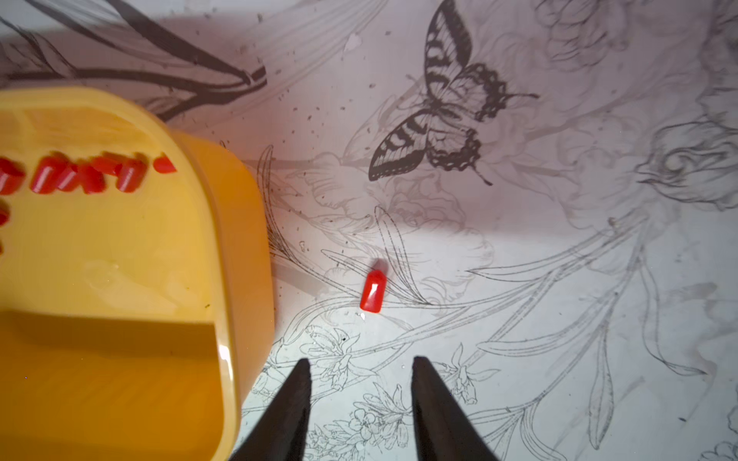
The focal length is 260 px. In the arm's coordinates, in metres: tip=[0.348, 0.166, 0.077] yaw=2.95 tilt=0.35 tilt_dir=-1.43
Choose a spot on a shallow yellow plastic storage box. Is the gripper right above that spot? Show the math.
Shallow yellow plastic storage box: at (137, 311)
Going straight down, the gripper lands at: (376, 304)
Error right in the image: about -0.168 m
Error up in the image: about -0.017 m
Image right, in the arm's axes = (cos(yaw), sin(yaw)) = (cos(2.95), sin(2.95)) = (-0.982, 0.190)
Image up, in the arm's axes = (-sin(yaw), cos(yaw)) = (-0.190, -0.982)
Move = error right * image right + error up * image up = -0.168 * (-0.982, 0.190) + (-0.017) * (-0.190, -0.982) = (0.168, -0.015) m
Goal = tip + move = (0.348, 0.166) + (0.168, -0.015) = (0.516, 0.151) m
Length of the move = sqrt(0.168^2 + (-0.015)^2) = 0.169 m
Lined up (within 0.02 m)? 0.169 >= 0.02, so no
